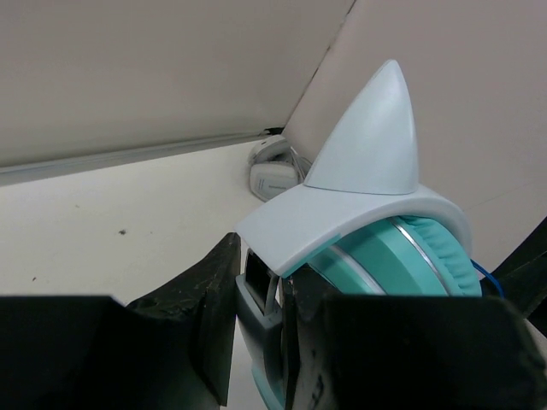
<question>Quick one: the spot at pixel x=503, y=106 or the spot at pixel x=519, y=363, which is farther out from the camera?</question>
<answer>Depth comparison of the spot at pixel x=519, y=363 and the spot at pixel x=503, y=106: the farther is the spot at pixel x=503, y=106.</answer>
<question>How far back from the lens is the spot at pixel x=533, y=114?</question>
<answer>From where the picture was taken, the spot at pixel x=533, y=114 is about 22.3 in away.</answer>
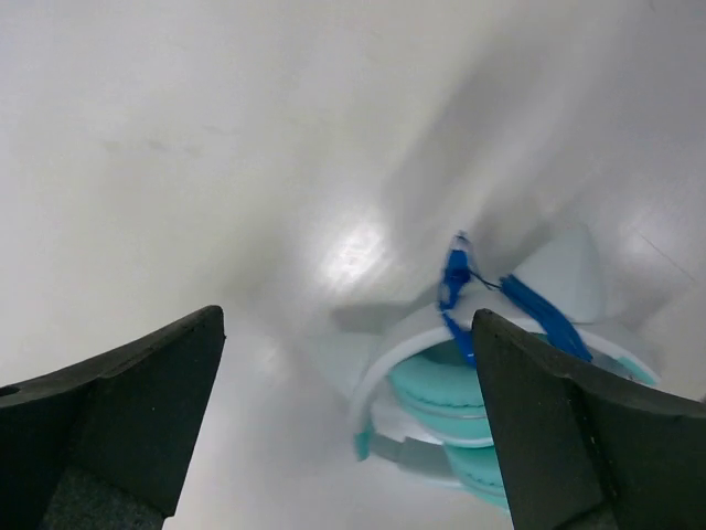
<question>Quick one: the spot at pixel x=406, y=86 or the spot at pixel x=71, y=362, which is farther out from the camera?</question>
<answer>Depth comparison of the spot at pixel x=71, y=362 and the spot at pixel x=406, y=86: the farther is the spot at pixel x=71, y=362.</answer>
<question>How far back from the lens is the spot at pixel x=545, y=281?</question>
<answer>From where the picture was taken, the spot at pixel x=545, y=281 is about 7.8 in away.</answer>
